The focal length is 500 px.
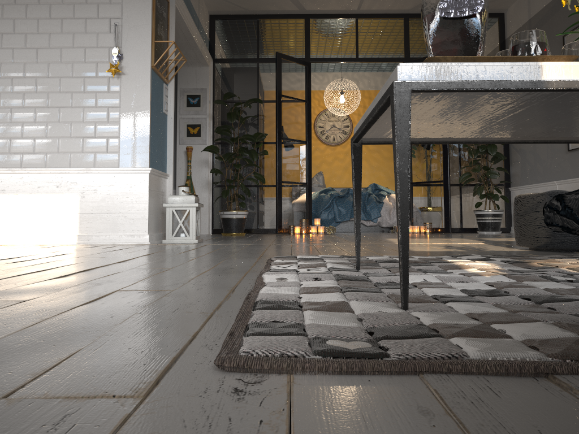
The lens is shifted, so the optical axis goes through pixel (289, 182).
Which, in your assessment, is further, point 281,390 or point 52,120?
point 52,120

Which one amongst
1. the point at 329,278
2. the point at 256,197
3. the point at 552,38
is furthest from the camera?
the point at 256,197

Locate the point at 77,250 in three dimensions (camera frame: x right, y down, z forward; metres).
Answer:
(-1.33, 0.43, 3.14)

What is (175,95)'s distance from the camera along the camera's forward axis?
22.6 ft

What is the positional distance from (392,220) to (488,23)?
300cm

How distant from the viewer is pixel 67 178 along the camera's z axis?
392 cm

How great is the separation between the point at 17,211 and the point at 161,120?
1336mm

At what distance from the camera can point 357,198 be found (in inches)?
66.1

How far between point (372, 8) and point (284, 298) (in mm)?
6265

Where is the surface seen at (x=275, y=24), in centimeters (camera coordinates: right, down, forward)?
(-20, -218, 686)

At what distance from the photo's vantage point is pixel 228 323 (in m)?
0.92

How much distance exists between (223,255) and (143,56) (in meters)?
2.04

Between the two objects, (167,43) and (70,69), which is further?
(167,43)

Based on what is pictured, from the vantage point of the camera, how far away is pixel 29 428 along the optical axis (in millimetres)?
463

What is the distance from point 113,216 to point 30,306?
2.88 meters

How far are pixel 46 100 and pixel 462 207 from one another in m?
5.11

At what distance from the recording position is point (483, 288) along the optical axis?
50.1 inches

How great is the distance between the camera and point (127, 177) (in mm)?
3917

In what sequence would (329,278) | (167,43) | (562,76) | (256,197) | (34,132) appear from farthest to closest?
(256,197) → (167,43) → (34,132) → (329,278) → (562,76)

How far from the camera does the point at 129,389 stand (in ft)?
1.85

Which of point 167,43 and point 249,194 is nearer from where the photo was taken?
point 167,43

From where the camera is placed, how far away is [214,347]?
2.46 feet

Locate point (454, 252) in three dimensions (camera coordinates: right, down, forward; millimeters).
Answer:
(924, 392, 2794)
